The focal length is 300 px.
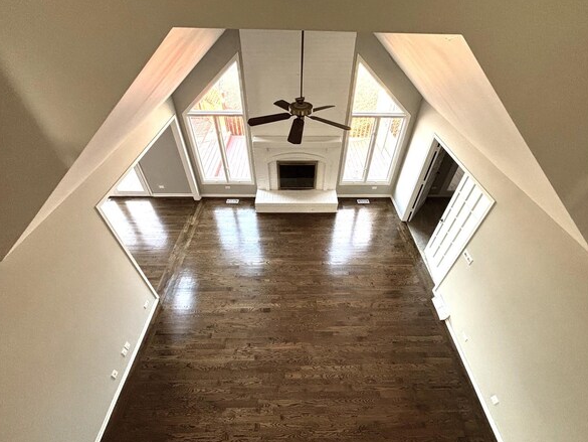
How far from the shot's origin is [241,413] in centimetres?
369

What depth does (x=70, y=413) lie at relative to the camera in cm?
305

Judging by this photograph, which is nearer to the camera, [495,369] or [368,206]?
[495,369]

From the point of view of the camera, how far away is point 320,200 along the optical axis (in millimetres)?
6455

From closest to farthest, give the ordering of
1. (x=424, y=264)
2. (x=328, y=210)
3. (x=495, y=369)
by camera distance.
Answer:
(x=495, y=369) → (x=424, y=264) → (x=328, y=210)

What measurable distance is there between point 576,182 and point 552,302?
139cm

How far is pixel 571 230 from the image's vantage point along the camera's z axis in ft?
7.83

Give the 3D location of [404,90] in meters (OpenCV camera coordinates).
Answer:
(1.95, -2.30, 5.34)

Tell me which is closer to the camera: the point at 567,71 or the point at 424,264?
the point at 567,71

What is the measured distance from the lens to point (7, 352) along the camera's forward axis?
2373mm

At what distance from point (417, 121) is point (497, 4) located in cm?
439

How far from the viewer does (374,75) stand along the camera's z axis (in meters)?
5.13

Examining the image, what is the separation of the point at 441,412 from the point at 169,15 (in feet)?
15.5

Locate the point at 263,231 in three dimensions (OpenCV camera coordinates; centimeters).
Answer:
(-60, 20, 610)

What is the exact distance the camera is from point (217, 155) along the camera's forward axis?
23.0 ft

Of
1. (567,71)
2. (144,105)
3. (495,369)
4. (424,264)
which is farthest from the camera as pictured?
(424,264)

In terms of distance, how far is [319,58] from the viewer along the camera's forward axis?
16.1 feet

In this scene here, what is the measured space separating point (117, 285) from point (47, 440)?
63.4 inches

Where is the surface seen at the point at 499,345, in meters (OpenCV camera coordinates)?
(2.37, 1.44, 3.47)

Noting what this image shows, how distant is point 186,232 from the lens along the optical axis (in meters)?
6.07

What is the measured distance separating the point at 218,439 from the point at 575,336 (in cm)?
370

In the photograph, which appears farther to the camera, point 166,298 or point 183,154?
point 183,154

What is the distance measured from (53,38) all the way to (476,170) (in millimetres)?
4234
